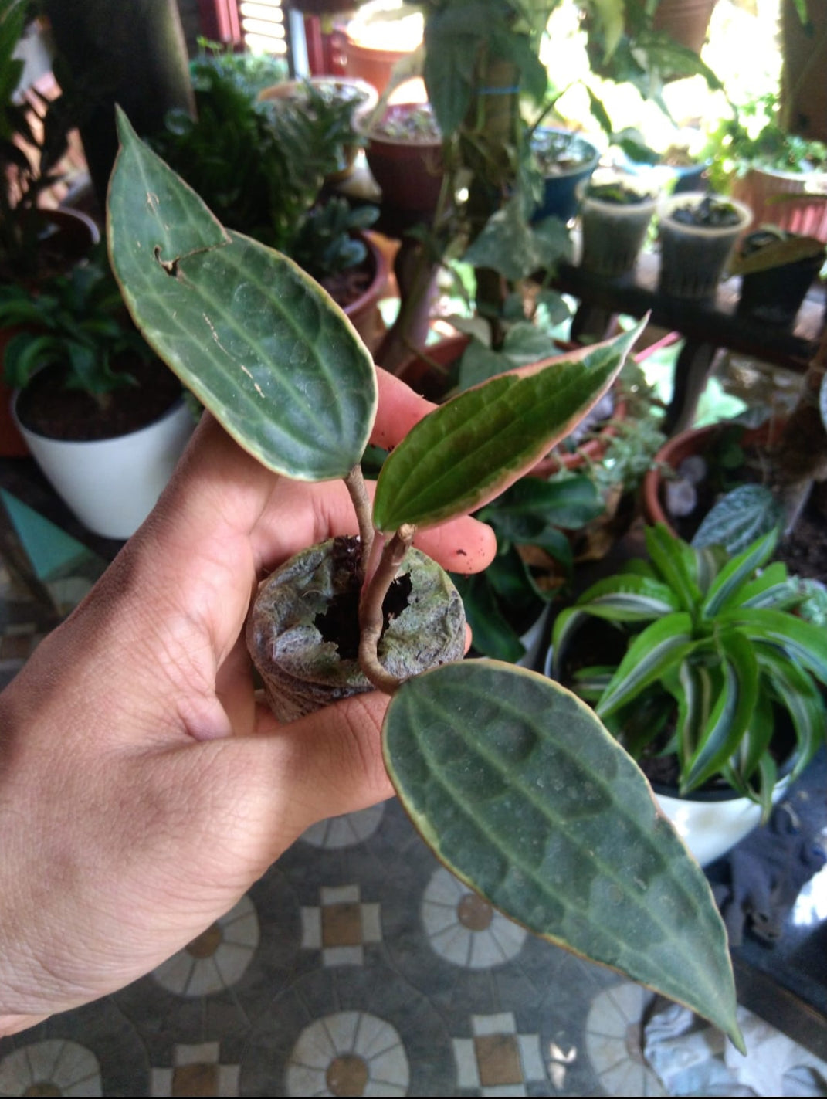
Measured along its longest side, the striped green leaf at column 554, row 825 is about 3.4 inches.
